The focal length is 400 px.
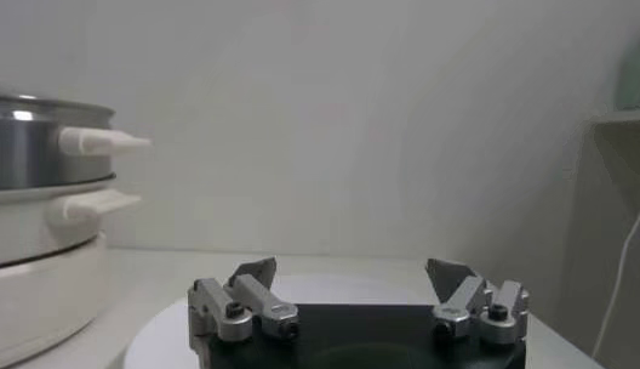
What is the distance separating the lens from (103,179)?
15.88 inches

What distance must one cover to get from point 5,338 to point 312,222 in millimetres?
464

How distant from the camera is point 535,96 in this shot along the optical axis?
28.73 inches

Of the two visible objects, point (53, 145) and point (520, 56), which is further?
point (520, 56)

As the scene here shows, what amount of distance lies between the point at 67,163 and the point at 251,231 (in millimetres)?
391

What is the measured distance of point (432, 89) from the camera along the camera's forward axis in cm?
71.2

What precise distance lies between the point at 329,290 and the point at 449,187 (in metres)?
0.351

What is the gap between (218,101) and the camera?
2.255 feet

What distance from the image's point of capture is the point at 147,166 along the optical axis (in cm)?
69.2

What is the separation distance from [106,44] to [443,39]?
58.3cm

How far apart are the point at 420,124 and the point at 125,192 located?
533 millimetres

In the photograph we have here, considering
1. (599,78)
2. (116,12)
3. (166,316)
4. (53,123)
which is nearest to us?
(53,123)

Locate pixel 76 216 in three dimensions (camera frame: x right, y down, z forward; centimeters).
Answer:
(-20.8, 2.7, 34.6)

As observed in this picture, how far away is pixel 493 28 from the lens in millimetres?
709

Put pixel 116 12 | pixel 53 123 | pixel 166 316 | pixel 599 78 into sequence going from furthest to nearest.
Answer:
pixel 599 78 → pixel 116 12 → pixel 166 316 → pixel 53 123

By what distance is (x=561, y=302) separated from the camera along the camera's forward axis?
78.8 centimetres

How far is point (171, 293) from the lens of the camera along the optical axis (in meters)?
0.521

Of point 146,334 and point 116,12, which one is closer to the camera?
point 146,334

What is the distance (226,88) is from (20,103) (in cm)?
39.5

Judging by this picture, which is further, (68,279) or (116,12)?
(116,12)

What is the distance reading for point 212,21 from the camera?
2.213 ft

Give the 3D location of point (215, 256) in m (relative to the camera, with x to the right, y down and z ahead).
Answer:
(-0.177, 0.122, 0.683)

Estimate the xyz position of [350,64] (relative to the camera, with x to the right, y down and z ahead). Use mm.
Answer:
(55, -211, 696)
